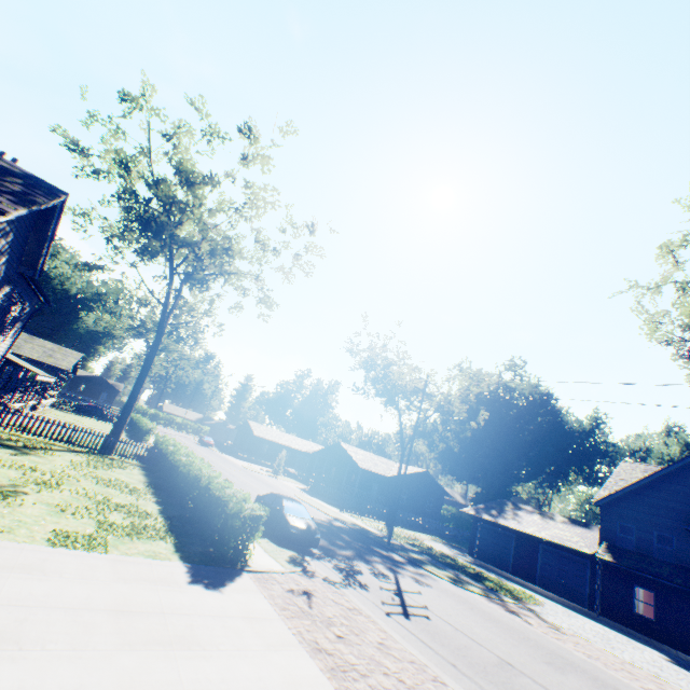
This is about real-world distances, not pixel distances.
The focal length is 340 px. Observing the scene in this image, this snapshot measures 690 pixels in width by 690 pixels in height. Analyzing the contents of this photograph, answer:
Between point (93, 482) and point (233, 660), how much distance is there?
41.3 ft

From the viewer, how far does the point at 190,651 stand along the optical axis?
6.25 m

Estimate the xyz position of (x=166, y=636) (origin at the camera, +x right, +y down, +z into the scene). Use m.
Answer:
(-3.34, 5.45, 6.45)

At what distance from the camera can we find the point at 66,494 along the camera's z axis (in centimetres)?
1255

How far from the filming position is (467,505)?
7619cm

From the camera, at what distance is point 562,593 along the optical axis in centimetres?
2498

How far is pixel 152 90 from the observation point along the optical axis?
19875 millimetres

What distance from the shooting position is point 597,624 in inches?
778

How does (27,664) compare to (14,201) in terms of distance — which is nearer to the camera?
(27,664)

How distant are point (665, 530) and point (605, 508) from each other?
132 inches

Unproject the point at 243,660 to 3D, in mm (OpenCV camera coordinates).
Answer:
(-1915, 5927, 6484)

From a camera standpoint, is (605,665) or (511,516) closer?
(605,665)

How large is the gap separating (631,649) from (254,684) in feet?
67.9

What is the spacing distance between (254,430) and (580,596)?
167ft

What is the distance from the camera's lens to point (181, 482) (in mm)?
17438

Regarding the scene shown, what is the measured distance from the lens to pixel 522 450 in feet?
177

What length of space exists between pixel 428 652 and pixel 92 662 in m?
8.05

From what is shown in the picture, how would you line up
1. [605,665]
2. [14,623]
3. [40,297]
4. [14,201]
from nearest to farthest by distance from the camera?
1. [14,623]
2. [14,201]
3. [605,665]
4. [40,297]

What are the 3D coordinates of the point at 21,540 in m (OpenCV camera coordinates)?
(-7.74, 4.67, 8.24)

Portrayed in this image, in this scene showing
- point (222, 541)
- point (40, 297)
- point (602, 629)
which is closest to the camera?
point (222, 541)

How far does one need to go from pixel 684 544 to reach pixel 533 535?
344 inches

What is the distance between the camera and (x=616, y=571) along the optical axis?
914 inches
